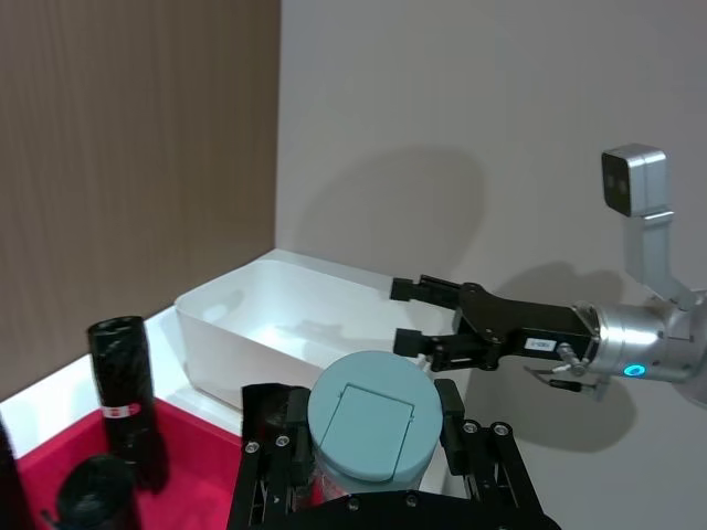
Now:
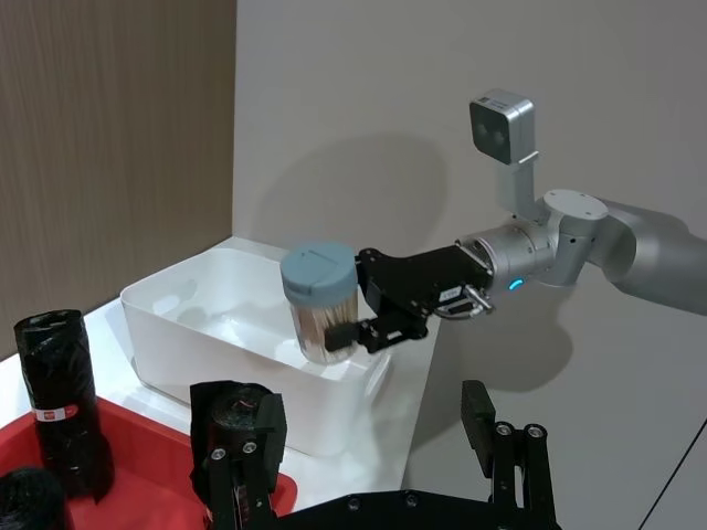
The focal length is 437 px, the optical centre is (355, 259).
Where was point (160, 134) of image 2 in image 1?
[211, 152]
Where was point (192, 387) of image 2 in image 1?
[244, 388]
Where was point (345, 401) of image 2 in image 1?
hidden
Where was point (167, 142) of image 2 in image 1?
[217, 160]
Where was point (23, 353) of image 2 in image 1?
[95, 355]
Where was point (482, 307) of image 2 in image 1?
moved
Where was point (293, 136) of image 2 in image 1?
[335, 151]
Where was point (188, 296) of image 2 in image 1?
[235, 306]
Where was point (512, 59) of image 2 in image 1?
[552, 70]
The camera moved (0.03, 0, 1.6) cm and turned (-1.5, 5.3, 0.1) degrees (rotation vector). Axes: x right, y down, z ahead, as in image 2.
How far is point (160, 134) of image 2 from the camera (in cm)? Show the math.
Same point in image 1: (211, 152)
Lens distortion: small
Corrected for the turn = (211, 152) rotated by (1.5, -5.3, -0.1) degrees = (163, 136)
Shift in x = 163 - 160 = 3 px, too small to triangulate
Estimated depth ≈ 69.1 cm
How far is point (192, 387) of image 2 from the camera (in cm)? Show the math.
Same point in image 1: (244, 388)
Lens distortion: small
Corrected for the turn = (244, 388) rotated by (1.5, -5.3, -0.1) degrees = (201, 379)
Shift in x = 201 - 192 = 9 px, too small to triangulate
Estimated depth ≈ 29.2 cm
